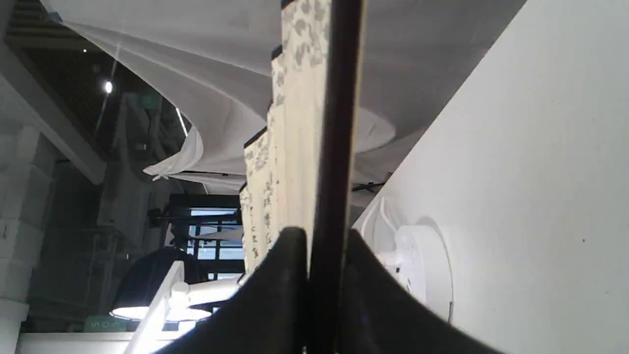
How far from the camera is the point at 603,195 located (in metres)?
0.279

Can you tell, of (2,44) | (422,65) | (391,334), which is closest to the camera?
(391,334)

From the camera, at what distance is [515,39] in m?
0.396

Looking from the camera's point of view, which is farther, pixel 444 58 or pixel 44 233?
pixel 44 233

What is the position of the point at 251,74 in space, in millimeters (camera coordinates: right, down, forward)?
(-293, -334, 1951)

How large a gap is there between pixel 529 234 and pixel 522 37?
16.5 centimetres

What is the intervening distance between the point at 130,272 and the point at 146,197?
249.7 cm

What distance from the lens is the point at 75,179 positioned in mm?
4506

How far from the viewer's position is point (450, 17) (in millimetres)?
1532

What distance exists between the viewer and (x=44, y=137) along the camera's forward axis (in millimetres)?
4024

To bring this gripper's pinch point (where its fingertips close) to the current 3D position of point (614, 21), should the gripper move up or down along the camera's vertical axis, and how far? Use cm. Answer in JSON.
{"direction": "up", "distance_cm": 11.0}

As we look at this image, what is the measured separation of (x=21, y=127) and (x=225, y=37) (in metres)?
3.125

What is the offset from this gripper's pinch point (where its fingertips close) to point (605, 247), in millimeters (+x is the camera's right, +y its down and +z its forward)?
(176, 30, 155)

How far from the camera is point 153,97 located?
541.2 cm

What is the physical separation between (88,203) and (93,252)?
1.728 ft

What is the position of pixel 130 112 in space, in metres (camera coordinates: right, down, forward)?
(-2.346, -0.481, 5.603)

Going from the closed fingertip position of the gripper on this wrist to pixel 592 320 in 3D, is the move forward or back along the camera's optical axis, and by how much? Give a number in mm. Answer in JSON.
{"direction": "forward", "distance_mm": 164}

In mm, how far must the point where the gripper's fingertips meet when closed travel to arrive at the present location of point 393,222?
617

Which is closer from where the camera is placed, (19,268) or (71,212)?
(19,268)

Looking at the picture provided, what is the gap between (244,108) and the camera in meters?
2.173

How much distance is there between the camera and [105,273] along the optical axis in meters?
4.917

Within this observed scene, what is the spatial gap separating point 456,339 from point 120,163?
5.680 m

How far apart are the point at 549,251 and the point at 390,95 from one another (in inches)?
67.63

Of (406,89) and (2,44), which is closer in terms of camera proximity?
(406,89)

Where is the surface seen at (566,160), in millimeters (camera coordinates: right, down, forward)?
(175, 7, 318)

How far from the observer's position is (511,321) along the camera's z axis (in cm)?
38.6

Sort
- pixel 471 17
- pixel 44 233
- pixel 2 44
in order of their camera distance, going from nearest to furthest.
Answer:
1. pixel 471 17
2. pixel 2 44
3. pixel 44 233
